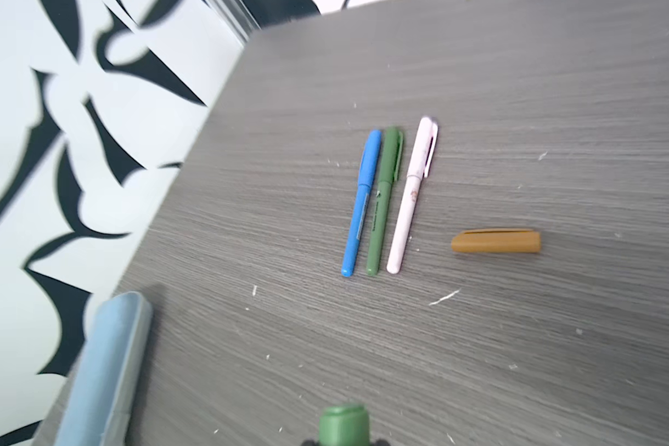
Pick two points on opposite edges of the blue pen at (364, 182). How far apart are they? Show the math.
True size ≈ 14.0 cm
Edges: (346, 276), (375, 130)
Size in the image = √((375 − 346)² + (276 − 130)²) = 149 px
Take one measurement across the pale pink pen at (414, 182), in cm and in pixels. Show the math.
True size ≈ 13.9 cm
Edges: (392, 273), (431, 118)
Size in the image = √((431 − 392)² + (273 − 118)²) = 160 px
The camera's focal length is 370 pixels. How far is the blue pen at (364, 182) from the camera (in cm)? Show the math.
Depth = focal length × true size ÷ size in the image = 370 × 14.0 ÷ 149 = 34.8 cm
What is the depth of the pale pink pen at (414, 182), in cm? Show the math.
Depth = focal length × true size ÷ size in the image = 370 × 13.9 ÷ 160 = 32.1 cm
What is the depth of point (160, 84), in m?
0.563
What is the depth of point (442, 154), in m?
0.323
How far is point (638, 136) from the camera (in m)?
0.250
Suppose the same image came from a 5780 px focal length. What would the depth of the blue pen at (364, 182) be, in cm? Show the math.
Depth = focal length × true size ÷ size in the image = 5780 × 14.0 ÷ 149 = 543.1 cm
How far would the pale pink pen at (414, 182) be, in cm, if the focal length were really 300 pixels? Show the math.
Depth = focal length × true size ÷ size in the image = 300 × 13.9 ÷ 160 = 26.1 cm
